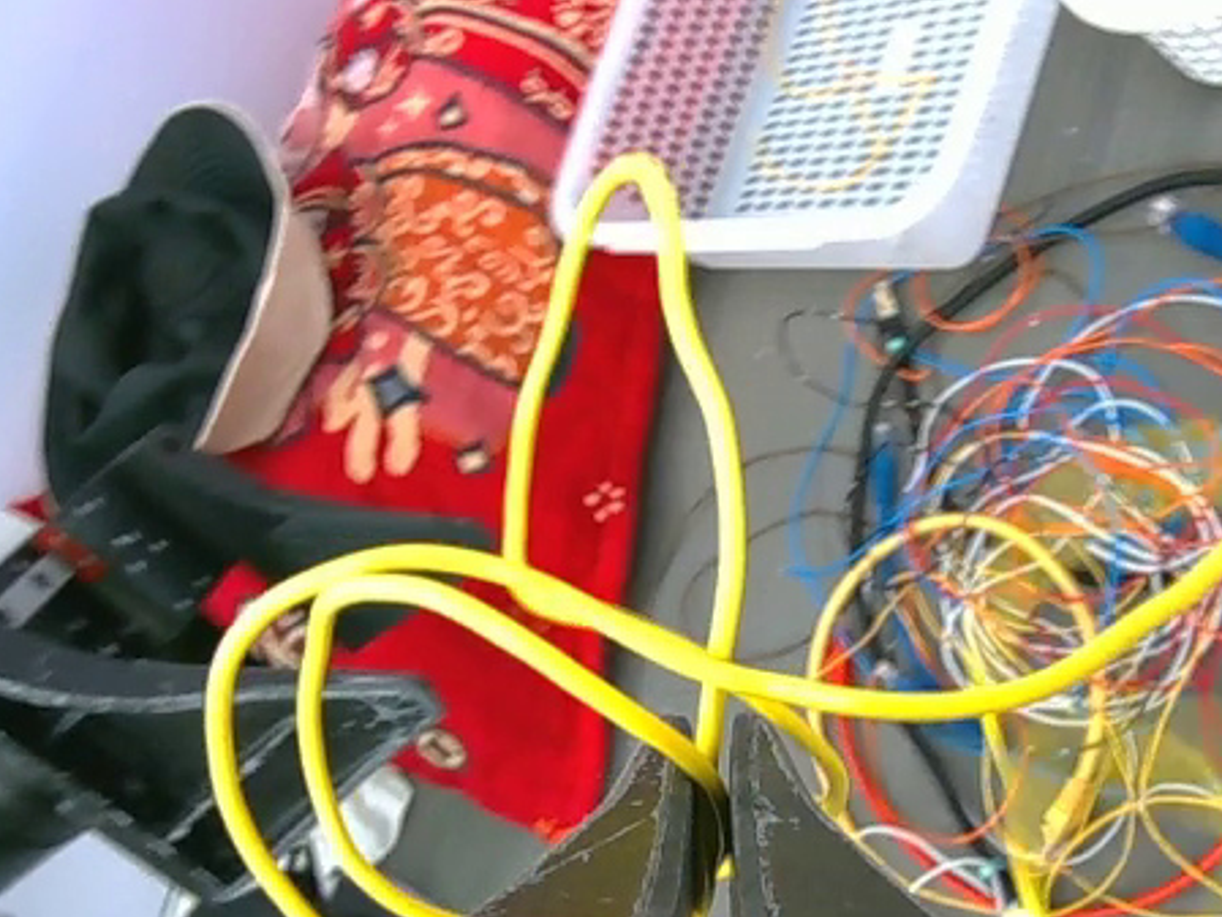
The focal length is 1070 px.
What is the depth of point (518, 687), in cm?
61.0
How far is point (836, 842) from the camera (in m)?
0.097
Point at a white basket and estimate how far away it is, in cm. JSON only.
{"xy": [766, 58], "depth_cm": 67.9}
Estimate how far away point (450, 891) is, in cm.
66.9
